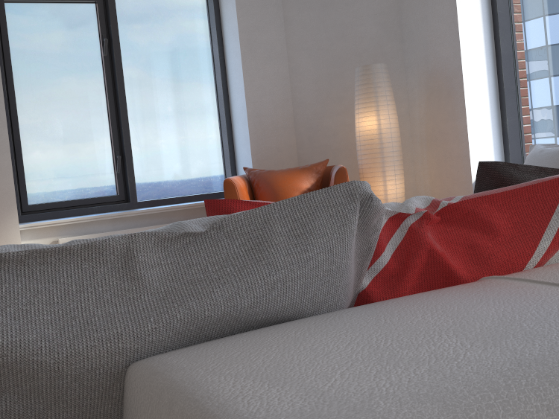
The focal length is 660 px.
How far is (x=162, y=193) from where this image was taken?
18.9 ft

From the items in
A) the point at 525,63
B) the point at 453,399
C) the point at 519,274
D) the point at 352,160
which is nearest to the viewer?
the point at 453,399

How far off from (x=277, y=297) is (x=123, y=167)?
5.18 m

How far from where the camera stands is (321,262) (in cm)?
63

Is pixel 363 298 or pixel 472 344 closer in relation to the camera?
pixel 472 344

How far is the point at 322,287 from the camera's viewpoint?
64 cm

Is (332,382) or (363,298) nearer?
(332,382)

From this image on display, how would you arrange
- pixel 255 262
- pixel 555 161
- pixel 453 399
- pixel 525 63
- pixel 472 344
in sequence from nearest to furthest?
1. pixel 453 399
2. pixel 472 344
3. pixel 255 262
4. pixel 555 161
5. pixel 525 63

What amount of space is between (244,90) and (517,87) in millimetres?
2171

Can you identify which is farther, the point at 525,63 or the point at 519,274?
the point at 525,63

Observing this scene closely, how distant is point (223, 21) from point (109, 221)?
2.06 metres

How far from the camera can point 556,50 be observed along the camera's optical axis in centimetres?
479

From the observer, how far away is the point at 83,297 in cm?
55

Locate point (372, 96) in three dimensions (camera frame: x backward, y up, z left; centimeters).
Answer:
(-512, 87, -71)

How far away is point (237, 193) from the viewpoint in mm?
4622

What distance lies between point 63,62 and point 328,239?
522 cm

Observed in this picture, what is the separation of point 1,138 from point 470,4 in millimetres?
3605

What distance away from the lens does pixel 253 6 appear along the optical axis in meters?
5.65

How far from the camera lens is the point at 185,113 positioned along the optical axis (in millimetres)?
5865

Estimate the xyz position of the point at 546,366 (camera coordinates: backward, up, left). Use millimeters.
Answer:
(-430, -99, -168)

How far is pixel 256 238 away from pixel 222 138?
5469 millimetres

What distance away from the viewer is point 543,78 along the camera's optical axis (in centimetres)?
491

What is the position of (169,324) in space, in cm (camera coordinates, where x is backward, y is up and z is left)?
(-55, -10, 9)
